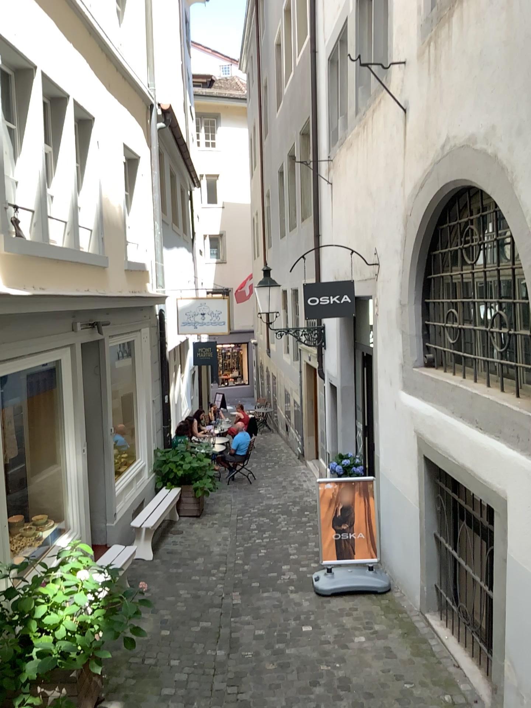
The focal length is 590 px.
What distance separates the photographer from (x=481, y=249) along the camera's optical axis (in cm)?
421

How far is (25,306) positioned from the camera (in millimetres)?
4535

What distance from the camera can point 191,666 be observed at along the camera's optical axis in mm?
4637

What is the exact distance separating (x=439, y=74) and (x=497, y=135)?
1113 millimetres

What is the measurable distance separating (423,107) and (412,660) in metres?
4.37

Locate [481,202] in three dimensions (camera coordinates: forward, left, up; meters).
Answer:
(4.19, -1.52, 1.06)

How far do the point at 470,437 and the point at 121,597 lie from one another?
2734 millimetres

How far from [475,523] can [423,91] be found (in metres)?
3.28

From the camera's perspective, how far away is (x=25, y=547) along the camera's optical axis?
4785 millimetres

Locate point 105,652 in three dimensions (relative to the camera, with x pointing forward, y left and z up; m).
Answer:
(3.99, 1.09, -2.03)

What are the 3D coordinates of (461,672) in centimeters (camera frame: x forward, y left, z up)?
(450, -148, -243)

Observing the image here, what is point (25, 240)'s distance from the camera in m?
4.87

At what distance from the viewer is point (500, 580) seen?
12.5 ft

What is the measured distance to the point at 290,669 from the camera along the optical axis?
4586 millimetres

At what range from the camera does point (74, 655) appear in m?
3.85

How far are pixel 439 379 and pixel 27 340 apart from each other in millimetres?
3415

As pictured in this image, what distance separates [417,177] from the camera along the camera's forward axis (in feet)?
15.5
